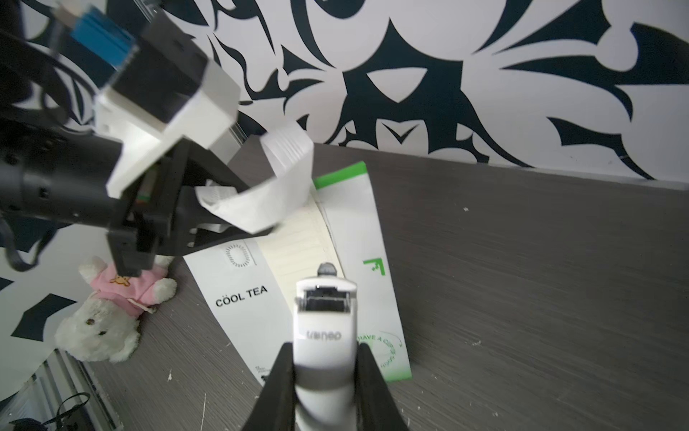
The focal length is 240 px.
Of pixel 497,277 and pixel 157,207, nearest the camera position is pixel 157,207.
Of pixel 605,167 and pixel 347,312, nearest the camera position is pixel 347,312.
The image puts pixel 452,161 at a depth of 19.9 inches.
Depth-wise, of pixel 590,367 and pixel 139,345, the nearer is pixel 590,367.
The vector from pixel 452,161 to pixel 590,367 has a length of 14.0 inches.
